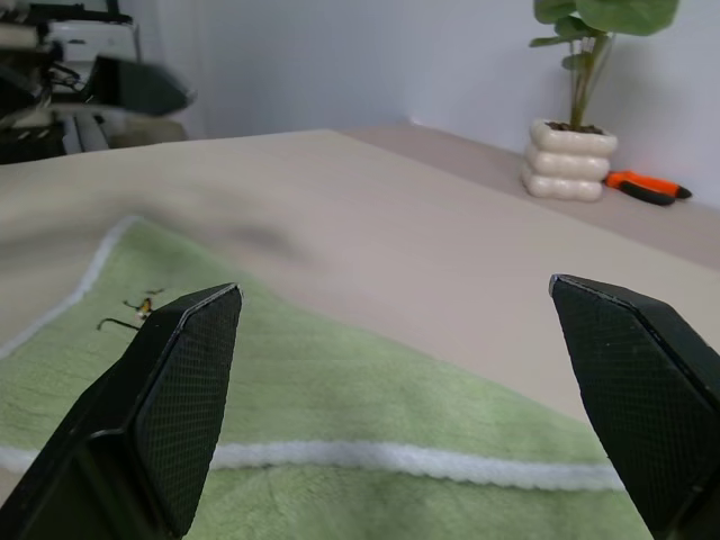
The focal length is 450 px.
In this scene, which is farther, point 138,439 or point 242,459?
point 242,459

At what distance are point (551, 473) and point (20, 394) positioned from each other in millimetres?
250

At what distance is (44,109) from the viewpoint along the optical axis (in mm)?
228

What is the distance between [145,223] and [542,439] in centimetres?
34.5

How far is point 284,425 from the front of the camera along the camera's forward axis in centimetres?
19.8

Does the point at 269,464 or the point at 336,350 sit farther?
the point at 336,350

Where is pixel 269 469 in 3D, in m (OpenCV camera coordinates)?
(-0.036, 0.082, 0.179)

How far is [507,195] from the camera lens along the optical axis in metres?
0.547

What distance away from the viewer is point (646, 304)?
75 millimetres

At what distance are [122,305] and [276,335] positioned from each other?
107mm

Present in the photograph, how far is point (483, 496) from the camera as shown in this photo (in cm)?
17.7

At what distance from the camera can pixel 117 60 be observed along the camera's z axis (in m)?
0.221

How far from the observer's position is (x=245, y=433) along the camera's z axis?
0.637ft

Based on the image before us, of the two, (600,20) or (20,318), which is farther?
(600,20)

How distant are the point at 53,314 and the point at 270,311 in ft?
0.437

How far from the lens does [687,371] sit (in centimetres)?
6.2

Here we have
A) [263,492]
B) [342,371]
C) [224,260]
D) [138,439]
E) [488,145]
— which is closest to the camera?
[138,439]

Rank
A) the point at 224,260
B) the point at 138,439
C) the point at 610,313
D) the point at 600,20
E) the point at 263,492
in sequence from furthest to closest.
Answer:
the point at 600,20, the point at 224,260, the point at 263,492, the point at 610,313, the point at 138,439

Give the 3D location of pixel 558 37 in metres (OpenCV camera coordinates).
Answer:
(0.228, -0.261, 0.504)

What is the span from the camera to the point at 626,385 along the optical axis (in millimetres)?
74

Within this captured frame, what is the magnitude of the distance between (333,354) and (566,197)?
0.424m

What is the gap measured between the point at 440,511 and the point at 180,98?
21.6 cm

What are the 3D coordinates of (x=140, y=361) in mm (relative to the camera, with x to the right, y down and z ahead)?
(-31, 14, 64)
